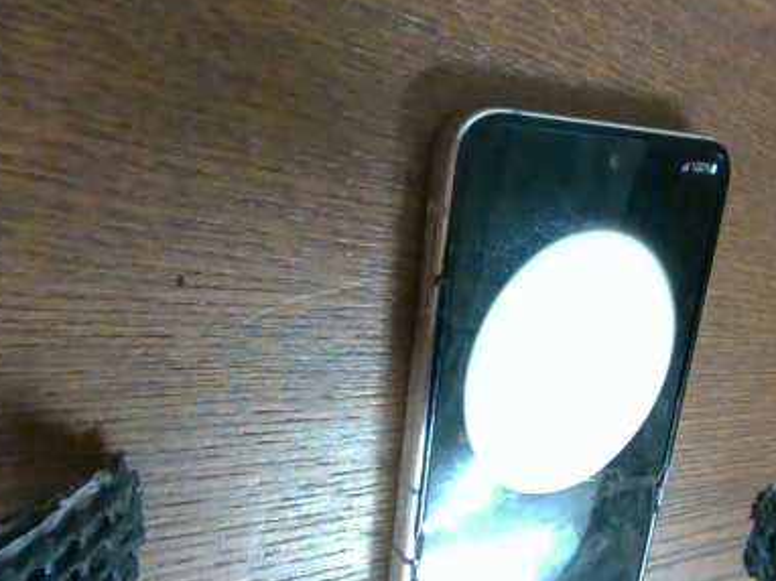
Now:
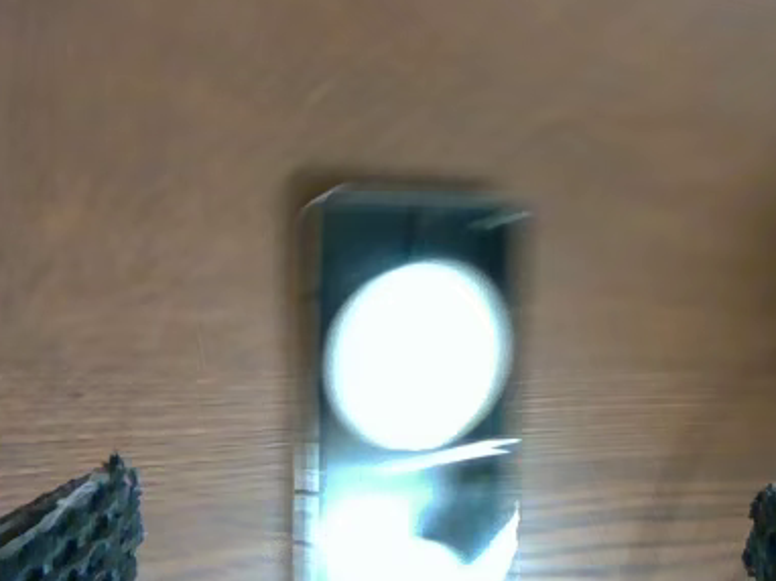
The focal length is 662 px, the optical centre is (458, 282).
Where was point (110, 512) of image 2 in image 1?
on the gripper
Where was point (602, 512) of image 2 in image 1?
[731, 538]
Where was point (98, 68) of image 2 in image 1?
out of view
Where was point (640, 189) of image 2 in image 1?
out of view
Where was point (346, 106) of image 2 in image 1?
out of view
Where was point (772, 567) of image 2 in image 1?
on the gripper
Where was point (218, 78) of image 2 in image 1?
out of view
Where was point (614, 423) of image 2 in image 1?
[763, 434]
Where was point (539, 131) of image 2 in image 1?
[750, 40]
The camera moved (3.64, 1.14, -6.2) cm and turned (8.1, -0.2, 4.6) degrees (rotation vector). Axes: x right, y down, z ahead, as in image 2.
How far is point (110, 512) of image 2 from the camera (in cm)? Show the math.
Same point in image 1: it moves with the camera, so can't triangulate
Depth ~ 8.8 cm
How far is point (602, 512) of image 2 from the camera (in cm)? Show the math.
Same point in image 1: (731, 538)
Lens distortion: small
Corrected for the turn = (731, 538) rotated by (-8.1, 0.2, -4.6) degrees = (777, 628)
Disparity in x = 777 - 602 = 175 px
Pixels from centre = 777 - 458 = 319 px
Depth = (focal length * move right - pixels from centre * move ahead) / disparity = (662 * 3.64 - 319 * (-6.2)) / 175 = (2409.68 - (-1977.8)) / 175 = 4387.48 / 175 = 25.1 cm
